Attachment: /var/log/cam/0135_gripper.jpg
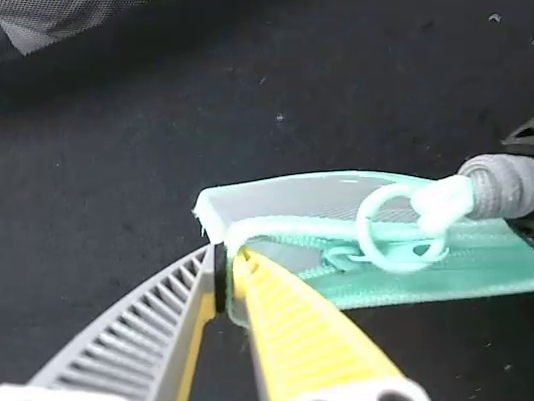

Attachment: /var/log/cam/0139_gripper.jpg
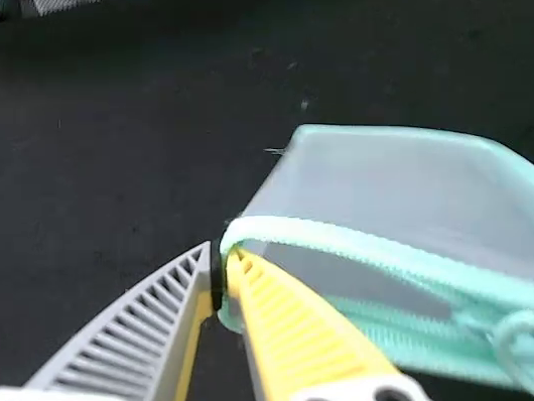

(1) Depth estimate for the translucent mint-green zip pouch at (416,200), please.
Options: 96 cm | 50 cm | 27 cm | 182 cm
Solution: 27 cm
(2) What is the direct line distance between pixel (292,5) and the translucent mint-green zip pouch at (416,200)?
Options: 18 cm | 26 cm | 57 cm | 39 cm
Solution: 26 cm
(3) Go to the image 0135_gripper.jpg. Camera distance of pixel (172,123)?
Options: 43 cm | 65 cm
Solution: 43 cm
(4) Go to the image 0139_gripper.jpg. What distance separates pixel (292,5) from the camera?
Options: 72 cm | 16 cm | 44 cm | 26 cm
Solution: 44 cm
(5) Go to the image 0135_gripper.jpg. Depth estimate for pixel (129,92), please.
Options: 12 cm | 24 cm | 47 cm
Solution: 47 cm
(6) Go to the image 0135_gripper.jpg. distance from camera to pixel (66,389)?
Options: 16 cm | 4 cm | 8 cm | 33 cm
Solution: 8 cm
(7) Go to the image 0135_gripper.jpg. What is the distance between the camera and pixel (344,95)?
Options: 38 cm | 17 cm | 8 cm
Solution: 38 cm
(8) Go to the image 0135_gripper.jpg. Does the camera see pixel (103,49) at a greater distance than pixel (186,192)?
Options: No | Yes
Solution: Yes
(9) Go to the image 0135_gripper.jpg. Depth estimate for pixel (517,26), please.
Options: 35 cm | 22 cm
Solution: 35 cm
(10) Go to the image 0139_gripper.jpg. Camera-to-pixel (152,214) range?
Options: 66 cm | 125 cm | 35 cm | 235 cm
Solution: 35 cm
